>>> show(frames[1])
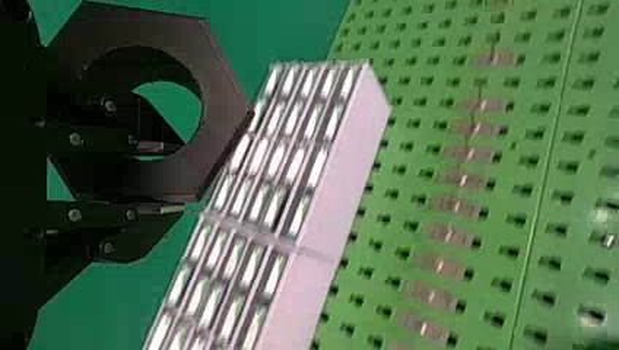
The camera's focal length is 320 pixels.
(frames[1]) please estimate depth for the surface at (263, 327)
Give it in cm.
about 43.5 cm
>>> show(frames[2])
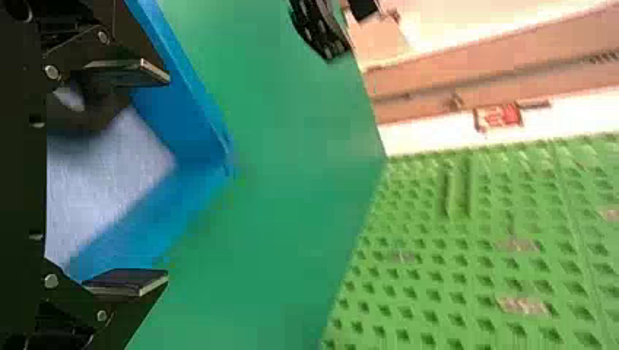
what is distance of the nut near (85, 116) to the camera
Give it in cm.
about 28.1 cm
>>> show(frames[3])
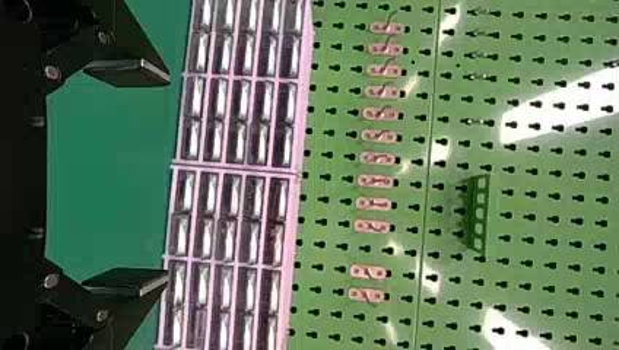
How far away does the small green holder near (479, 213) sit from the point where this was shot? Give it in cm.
about 64.7 cm
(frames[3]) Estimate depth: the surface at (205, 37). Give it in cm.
about 56.6 cm
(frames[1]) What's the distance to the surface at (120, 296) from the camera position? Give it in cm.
about 49.8 cm
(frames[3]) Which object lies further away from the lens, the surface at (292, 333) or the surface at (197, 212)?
the surface at (292, 333)
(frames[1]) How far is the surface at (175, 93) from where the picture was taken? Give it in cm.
about 49.3 cm
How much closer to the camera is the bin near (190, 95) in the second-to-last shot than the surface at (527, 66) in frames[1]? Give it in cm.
22.5 cm
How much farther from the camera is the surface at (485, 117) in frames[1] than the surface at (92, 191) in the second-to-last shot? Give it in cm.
23.9 cm
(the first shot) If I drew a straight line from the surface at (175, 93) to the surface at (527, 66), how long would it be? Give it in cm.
about 60.3 cm
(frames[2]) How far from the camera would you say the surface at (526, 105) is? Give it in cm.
about 126.1 cm
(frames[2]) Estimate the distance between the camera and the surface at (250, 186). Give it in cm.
about 53.9 cm
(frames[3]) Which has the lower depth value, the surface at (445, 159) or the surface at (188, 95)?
the surface at (188, 95)
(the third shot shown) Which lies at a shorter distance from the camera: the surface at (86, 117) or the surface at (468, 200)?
the surface at (86, 117)
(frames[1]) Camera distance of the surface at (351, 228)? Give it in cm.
about 59.5 cm
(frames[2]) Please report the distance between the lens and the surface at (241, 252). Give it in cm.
about 51.2 cm
